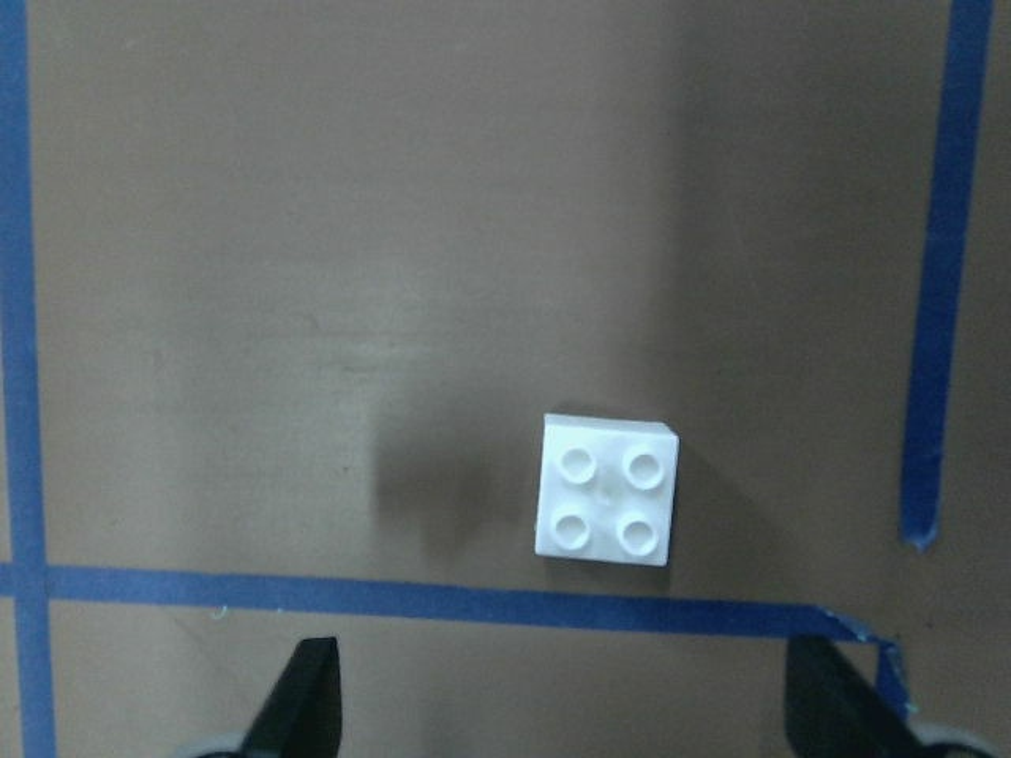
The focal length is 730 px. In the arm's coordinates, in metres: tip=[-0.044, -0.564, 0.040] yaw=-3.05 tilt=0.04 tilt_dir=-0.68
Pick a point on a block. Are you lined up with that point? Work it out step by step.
Block: pixel (608, 472)
Where the gripper would land: (560, 580)
Offset right in the picture ≈ 0.011 m
Offset up in the picture ≈ 0.034 m
Picture right, in the arm's axes = (cos(yaw), sin(yaw)) = (cos(-3.05), sin(-3.05)) = (-0.996, -0.091)
Picture up, in the arm's axes = (-sin(yaw), cos(yaw)) = (0.091, -0.996)
Move = offset right × picture right + offset up × picture up = 0.011 × (-0.996, -0.091) + 0.034 × (0.091, -0.996) = (-0.008, -0.035) m
Target = tip + move = (-0.044, -0.564) + (-0.008, -0.035) = (-0.052, -0.599) m
Length of the move = √((-0.008)² + (-0.035)²) = 0.036 m
Lined up (within 0.02 m)? 0.036 ≥ 0.02, so no
